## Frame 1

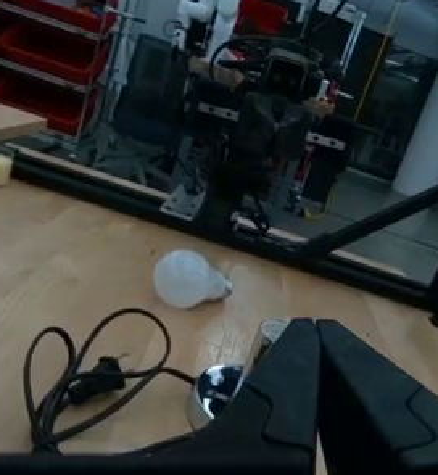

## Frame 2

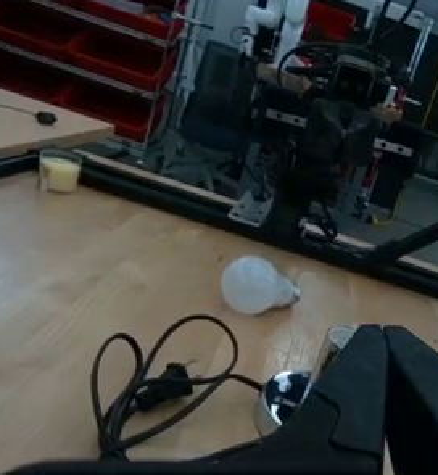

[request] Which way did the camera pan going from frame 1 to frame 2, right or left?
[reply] left
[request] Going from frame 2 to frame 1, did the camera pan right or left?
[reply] right
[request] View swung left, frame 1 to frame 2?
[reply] yes
